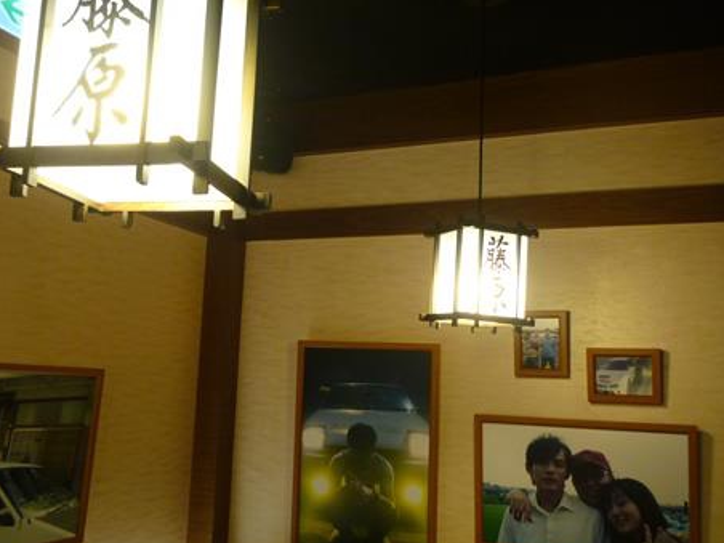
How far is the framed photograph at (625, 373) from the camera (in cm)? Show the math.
Edges: (587, 377), (665, 377)
Physical size ~ 23.9 cm
Apparent size = 665 - 587 = 78 px
Focal length ~ 740 px
Distance = focal length * physical size / apparent size = 740 * 23.9 / 78 = 226.7 cm
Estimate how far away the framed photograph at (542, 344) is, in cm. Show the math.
Edges: (542, 310), (542, 378)
Physical size ~ 21.9 cm
Apparent size = 378 - 310 = 68 px
Distance = focal length * physical size / apparent size = 740 * 21.9 / 68 = 238.3 cm
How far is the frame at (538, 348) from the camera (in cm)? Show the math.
Edges: (542, 310), (542, 378)
Physical size ~ 21.9 cm
Apparent size = 378 - 310 = 68 px
Distance = focal length * physical size / apparent size = 740 * 21.9 / 68 = 238.3 cm
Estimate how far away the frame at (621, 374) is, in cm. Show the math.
Edges: (587, 377), (665, 377)
Physical size ~ 23.9 cm
Apparent size = 665 - 587 = 78 px
Distance = focal length * physical size / apparent size = 740 * 23.9 / 78 = 226.7 cm
